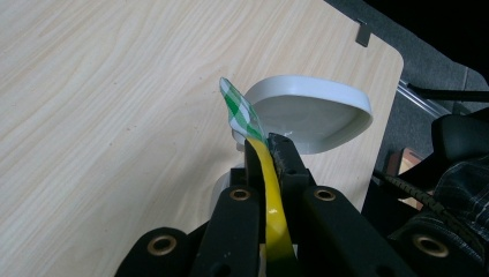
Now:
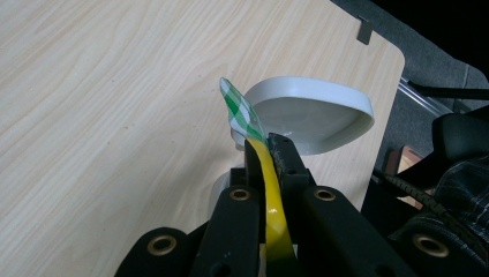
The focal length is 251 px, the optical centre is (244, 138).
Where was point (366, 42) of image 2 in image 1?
[364, 44]
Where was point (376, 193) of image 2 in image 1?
[377, 194]
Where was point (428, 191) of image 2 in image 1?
[430, 192]
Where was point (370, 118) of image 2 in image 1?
[369, 116]
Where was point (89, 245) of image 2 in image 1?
[91, 245]
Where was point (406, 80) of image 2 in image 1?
[405, 82]
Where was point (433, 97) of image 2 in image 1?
[432, 99]
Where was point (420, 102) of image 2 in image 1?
[419, 104]
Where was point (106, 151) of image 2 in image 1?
[108, 152]
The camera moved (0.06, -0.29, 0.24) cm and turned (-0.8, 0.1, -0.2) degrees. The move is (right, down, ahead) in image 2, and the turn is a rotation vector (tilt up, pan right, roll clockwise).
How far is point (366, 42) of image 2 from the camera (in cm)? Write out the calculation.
Match in image 1: (364, 44)
Lens distortion: small
Corrected for the turn = (364, 44) rotated by (0.8, -0.1, 0.2) degrees = (364, 40)
Disparity in x = 364 − 366 = -2 px, too small to triangulate
Depth by eye ≈ 39.3 cm
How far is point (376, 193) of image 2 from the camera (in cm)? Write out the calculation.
Match in image 1: (377, 194)
Lens distortion: small
Corrected for the turn = (377, 194) rotated by (0.8, -0.1, 0.2) degrees = (376, 191)
Disparity in y = 191 − 193 = -2 px, too small to triangulate
Depth by eye ≈ 43.4 cm
